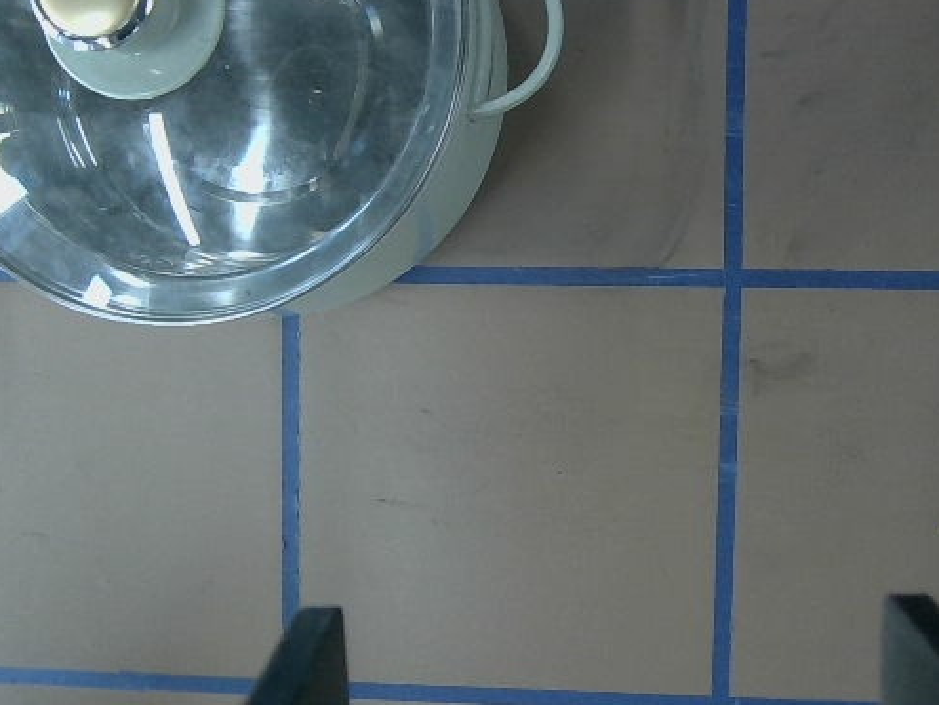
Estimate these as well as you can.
the lid @ x=290, y=122 L-R distance from jaws: Left by 5.4 inches
camera-to-lid @ x=290, y=122 distance: 17.0 inches
